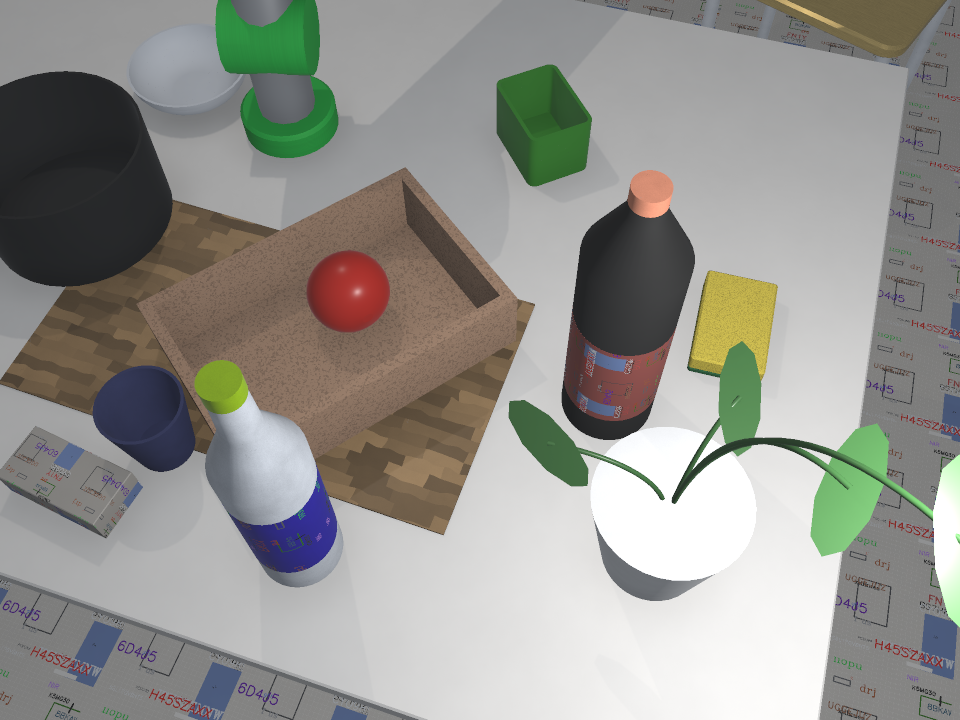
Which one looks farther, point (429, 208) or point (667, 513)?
point (429, 208)

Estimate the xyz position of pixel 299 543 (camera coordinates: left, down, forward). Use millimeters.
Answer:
(143, 146, 757)

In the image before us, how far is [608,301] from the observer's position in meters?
0.720

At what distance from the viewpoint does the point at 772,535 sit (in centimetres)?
85.8

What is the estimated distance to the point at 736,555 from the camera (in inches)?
28.64

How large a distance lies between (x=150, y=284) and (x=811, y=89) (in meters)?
0.797

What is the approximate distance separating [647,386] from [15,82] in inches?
28.60

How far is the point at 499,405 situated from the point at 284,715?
39.65 inches

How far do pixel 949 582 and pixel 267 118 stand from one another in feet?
2.822

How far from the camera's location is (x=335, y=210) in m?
0.957

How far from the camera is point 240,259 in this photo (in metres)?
0.927

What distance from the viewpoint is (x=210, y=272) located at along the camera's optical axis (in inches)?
36.20

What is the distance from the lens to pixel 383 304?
933 mm

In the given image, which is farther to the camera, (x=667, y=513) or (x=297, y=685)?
(x=297, y=685)

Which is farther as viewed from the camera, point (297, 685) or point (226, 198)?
point (297, 685)

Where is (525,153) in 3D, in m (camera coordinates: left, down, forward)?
(-0.050, -0.225, 1.041)

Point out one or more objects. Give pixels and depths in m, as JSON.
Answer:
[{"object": "cup", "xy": [144, 415], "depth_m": 0.901}, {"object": "bottle", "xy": [268, 481], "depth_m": 0.669}]

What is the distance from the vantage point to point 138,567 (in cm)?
84.9
